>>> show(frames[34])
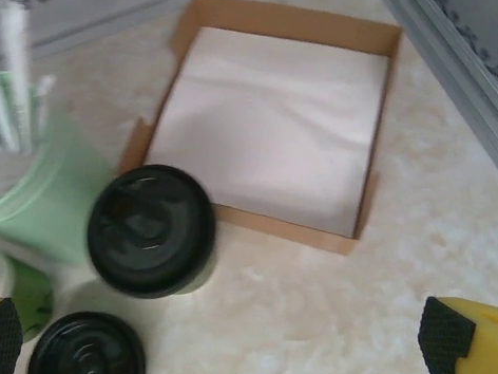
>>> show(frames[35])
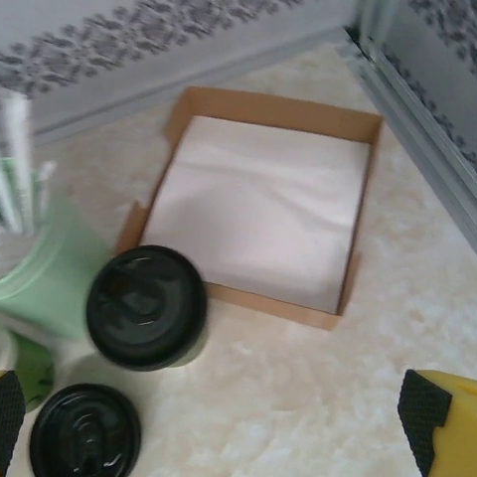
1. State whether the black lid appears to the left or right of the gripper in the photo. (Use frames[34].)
left
